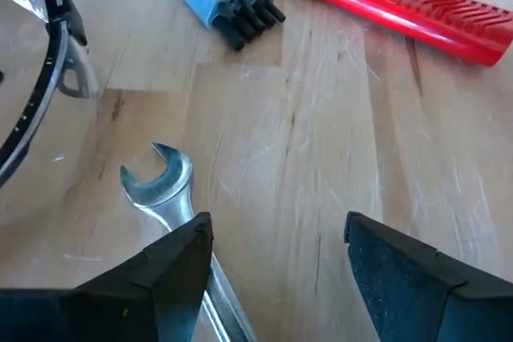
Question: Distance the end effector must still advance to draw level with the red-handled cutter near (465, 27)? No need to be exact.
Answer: 3 in forward.

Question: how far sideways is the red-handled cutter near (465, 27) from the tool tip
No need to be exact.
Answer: 4 in to the right, roughly.

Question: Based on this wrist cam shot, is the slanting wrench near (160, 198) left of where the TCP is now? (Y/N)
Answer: Y

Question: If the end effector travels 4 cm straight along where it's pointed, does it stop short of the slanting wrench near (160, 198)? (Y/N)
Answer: N

